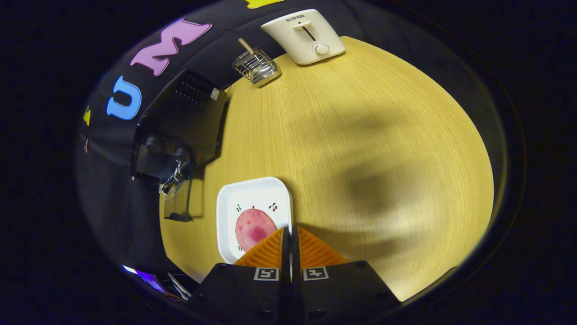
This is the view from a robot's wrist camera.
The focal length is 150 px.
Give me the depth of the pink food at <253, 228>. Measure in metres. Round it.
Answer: 0.18 metres.
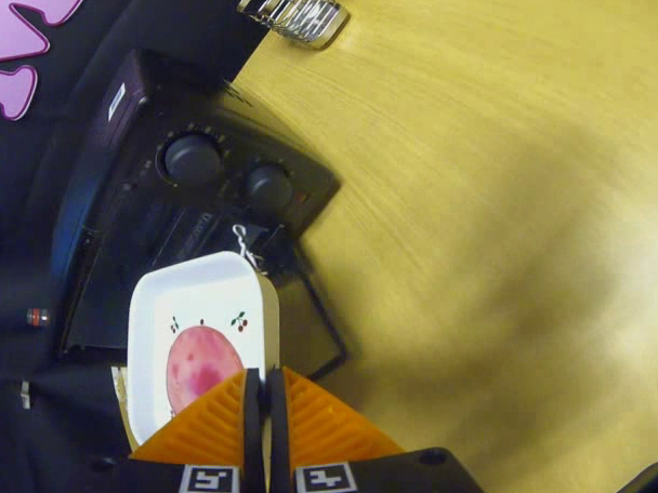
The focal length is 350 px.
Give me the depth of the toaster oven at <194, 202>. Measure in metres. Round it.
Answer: 0.23 metres.
